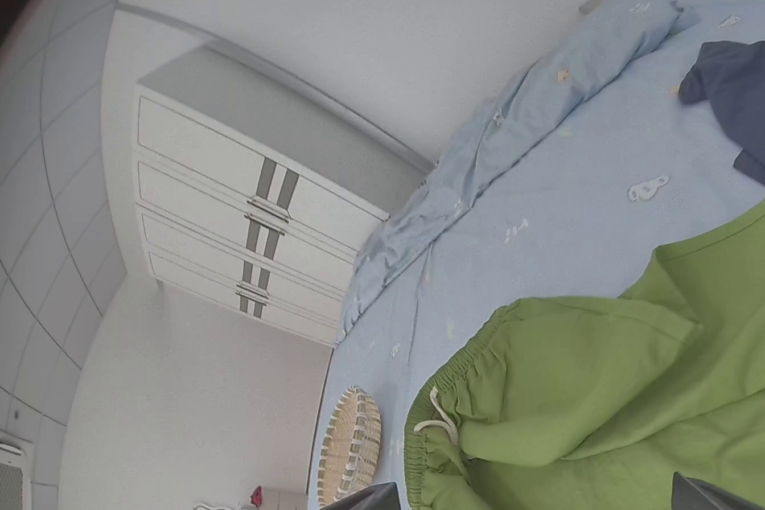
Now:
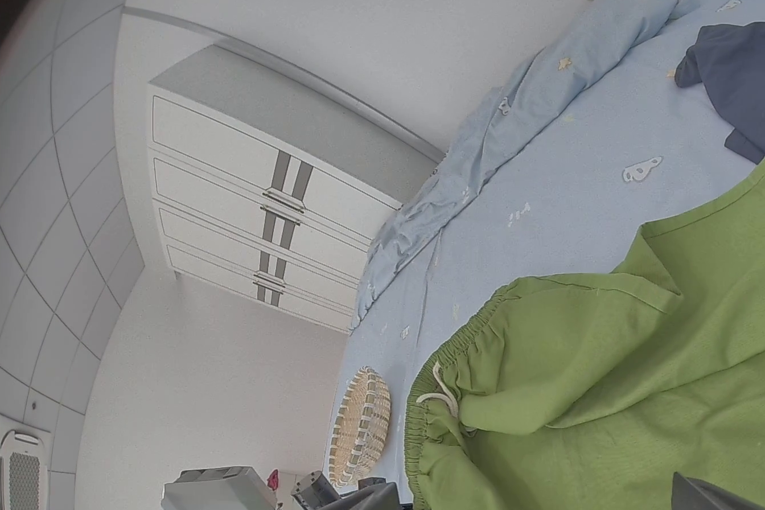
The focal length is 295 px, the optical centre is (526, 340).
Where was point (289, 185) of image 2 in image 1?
[274, 194]
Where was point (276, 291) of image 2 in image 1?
[259, 302]
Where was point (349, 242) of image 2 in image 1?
[335, 253]
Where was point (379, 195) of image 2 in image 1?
[366, 206]
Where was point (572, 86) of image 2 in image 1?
[569, 98]
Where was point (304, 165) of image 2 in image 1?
[290, 173]
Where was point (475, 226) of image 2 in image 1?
[469, 241]
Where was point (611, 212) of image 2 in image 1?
[617, 231]
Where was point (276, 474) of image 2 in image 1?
[260, 491]
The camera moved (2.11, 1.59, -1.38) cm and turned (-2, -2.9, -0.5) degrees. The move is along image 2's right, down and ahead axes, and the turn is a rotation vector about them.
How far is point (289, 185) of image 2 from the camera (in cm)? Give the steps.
In image 1: (274, 194)
Lens distortion: too large to triangulate
Depth by eye ≈ 108.3 cm
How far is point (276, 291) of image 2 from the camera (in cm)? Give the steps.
In image 1: (259, 302)
Lens distortion: too large to triangulate
Depth by eye ≈ 175.1 cm
